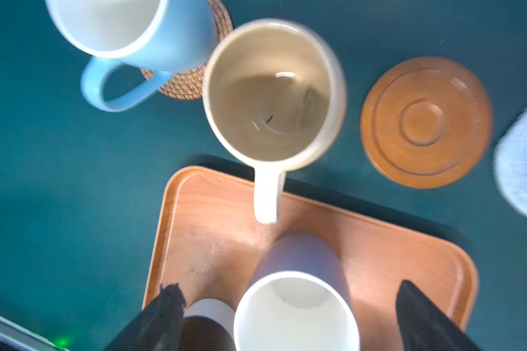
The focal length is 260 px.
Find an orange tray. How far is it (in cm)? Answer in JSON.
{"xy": [213, 242], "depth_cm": 27.2}
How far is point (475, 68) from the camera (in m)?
0.23
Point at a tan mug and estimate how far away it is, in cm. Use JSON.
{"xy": [274, 91], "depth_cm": 24.7}
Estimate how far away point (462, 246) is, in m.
0.24
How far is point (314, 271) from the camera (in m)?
0.18
